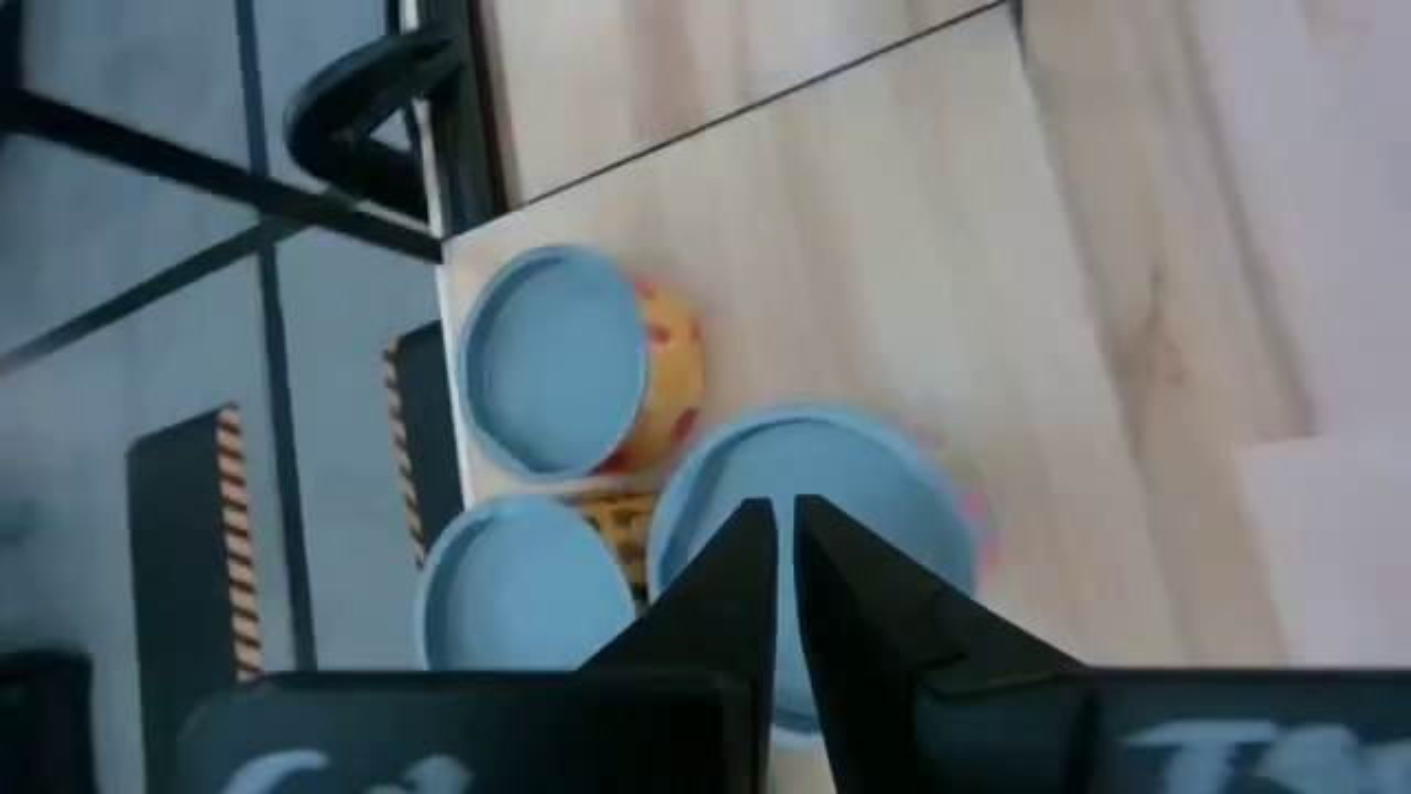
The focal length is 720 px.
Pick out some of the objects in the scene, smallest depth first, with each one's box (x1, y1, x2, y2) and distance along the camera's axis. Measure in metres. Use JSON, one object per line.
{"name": "blue bowl", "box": [414, 496, 635, 670], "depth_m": 0.168}
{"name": "blue bowl", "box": [456, 245, 648, 481], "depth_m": 0.199}

